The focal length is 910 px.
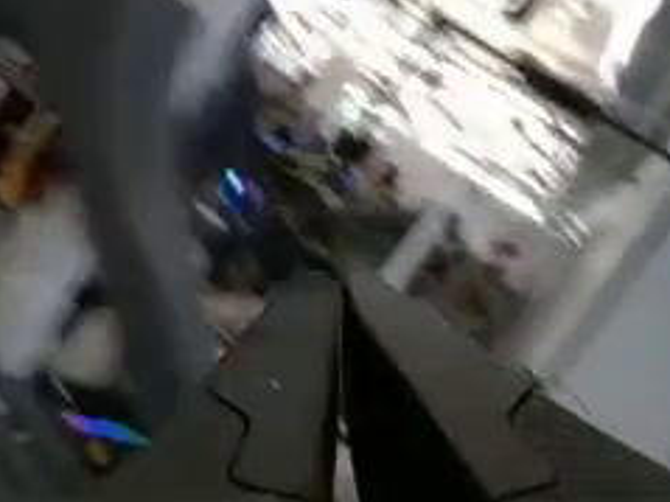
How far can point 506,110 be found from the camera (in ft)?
16.623

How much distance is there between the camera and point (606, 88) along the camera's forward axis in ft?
16.210

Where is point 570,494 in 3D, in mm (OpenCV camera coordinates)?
(15, 15, 62)

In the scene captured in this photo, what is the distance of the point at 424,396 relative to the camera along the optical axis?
0.078 meters

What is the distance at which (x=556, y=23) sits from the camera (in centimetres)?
493.4

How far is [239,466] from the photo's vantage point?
0.063m

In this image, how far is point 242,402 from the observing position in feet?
0.239

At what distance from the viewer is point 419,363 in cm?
8.3

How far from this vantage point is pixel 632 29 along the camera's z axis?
4905mm

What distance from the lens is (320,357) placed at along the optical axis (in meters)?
0.082
